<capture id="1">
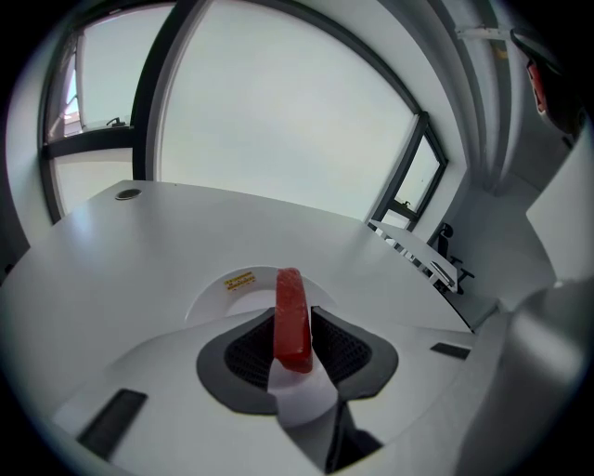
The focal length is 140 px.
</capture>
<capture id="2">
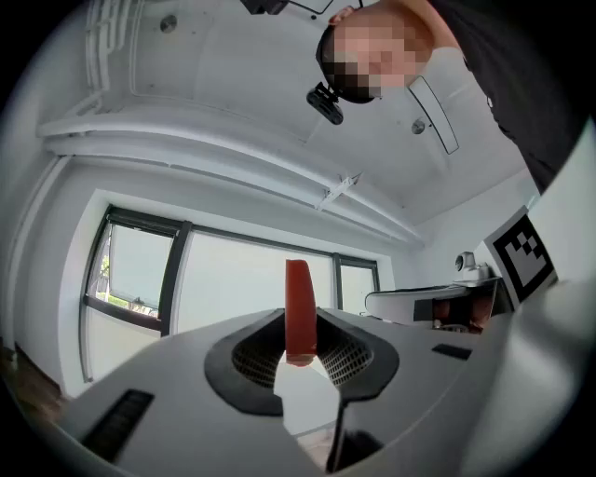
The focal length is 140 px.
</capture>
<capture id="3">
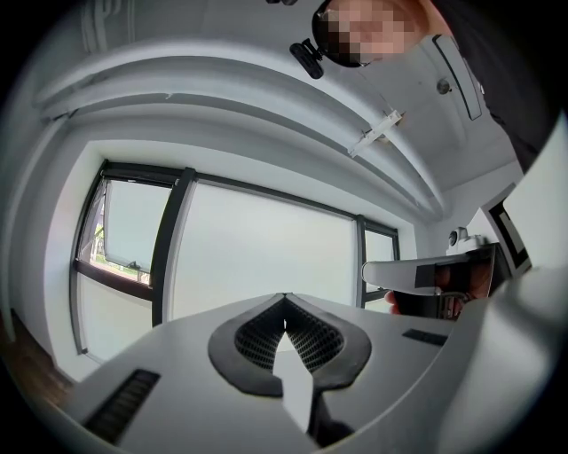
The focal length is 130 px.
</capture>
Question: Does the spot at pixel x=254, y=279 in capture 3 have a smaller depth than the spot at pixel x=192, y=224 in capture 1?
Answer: No

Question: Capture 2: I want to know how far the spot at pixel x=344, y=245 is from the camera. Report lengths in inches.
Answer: 58.0 inches

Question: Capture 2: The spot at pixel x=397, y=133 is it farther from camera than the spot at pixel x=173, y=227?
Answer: Yes

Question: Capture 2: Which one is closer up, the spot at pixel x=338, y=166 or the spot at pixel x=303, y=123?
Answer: The spot at pixel x=303, y=123

